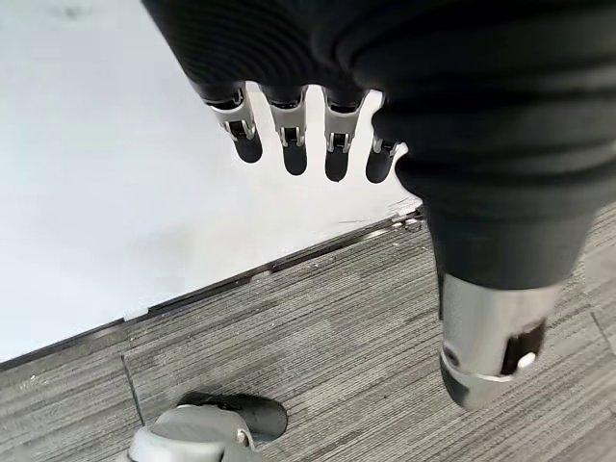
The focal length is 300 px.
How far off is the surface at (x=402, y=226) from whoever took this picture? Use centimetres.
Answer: Roughly 61.7 cm from the viewpoint.
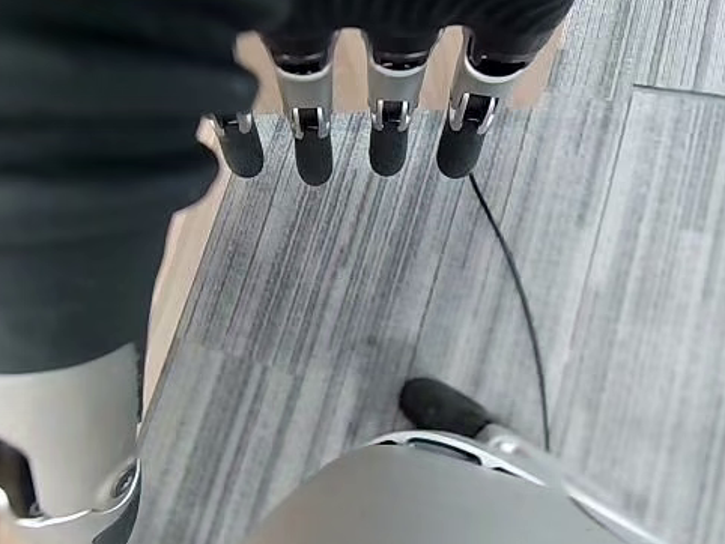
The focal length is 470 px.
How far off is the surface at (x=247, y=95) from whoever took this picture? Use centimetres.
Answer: Roughly 7.7 cm from the viewpoint.
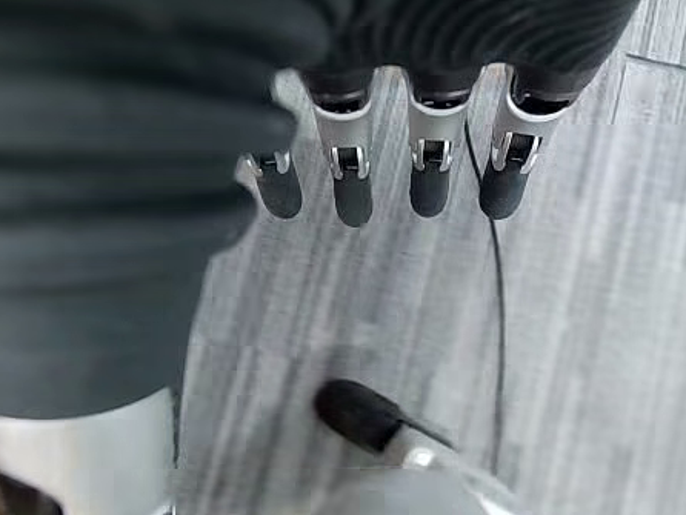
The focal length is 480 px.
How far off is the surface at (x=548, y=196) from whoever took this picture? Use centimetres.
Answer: Roughly 59.5 cm from the viewpoint.
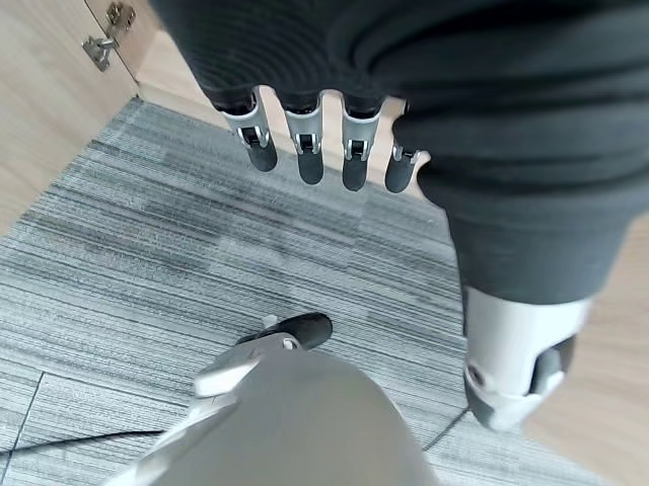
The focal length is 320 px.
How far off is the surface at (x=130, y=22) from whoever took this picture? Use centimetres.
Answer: Roughly 46.5 cm from the viewpoint.
